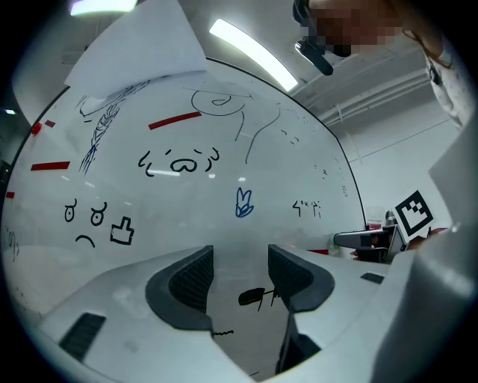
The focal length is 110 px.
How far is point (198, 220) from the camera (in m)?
0.108
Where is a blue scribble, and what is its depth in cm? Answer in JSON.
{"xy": [244, 209], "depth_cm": 13.4}
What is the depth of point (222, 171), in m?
0.138
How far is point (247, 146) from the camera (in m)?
0.171
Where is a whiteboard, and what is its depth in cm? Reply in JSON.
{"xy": [172, 164], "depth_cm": 11.4}
